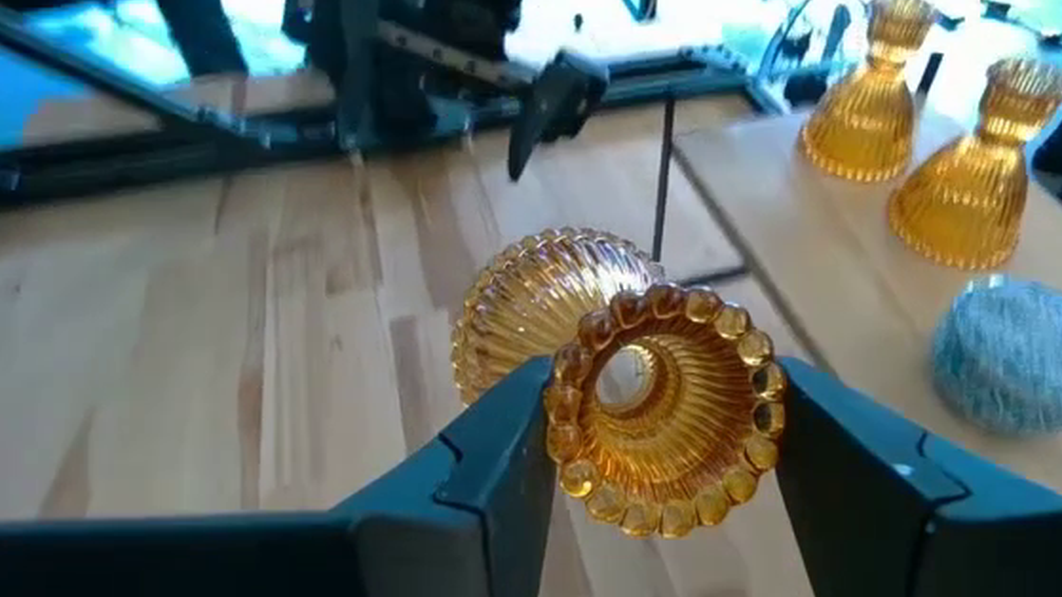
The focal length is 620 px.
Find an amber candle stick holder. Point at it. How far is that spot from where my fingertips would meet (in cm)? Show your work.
Where the fingertips would meet: pixel (672, 381), depth ≈ 10.9 cm
Amber candle stick holder: pixel (956, 206), depth ≈ 31.5 cm
Forward = object depth − fingertip depth = 31.5 − 10.9 = 20.6 cm
Right of the fingertips ≈ 16.7 cm
Down from the fingertips ≈ -5.5 cm
Straight-line distance = √(forward² + right² + down²) = √(20.6² + 16.7² + (-5.5)²) = 27.1 cm
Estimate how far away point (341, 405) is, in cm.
41.7
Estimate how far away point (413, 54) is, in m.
0.355
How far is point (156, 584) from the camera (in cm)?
3.4
